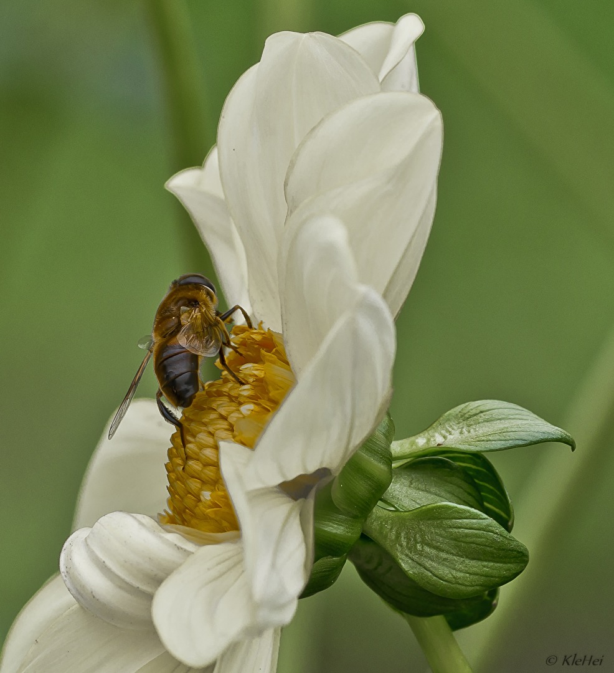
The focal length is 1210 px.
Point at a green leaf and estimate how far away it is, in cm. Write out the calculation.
Pixel: (482, 430)
Edge pixels: (392, 443), (568, 434)
Size in pixels = sqrt((568 - 392)^2 + (443 - 434)^2) = 176 px
Physical size: about 1.7 cm
Depth = focal length * physical size / size in pixels = 1210 * 1.7 / 176 = 11.7 cm
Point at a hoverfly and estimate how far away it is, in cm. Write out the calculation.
Pixel: (183, 344)
Edge pixels: (110, 437), (211, 283)
Size in pixels = sqrt((211 - 110)^2 + (437 - 283)^2) = 184 px
Physical size: about 1.9 cm
Depth = focal length * physical size / size in pixels = 1210 * 1.9 / 184 = 12.5 cm
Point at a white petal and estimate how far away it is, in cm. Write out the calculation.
Pixel: (276, 137)
Edge pixels: (254, 313), (309, 34)
Size in pixels = sqrt((309 - 254)^2 + (313 - 34)^2) = 284 px
Physical size: about 2.7 cm
Depth = focal length * physical size / size in pixels = 1210 * 2.7 / 284 = 11.5 cm
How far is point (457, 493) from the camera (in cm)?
11.5
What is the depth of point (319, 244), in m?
0.09
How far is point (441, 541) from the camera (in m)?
0.10
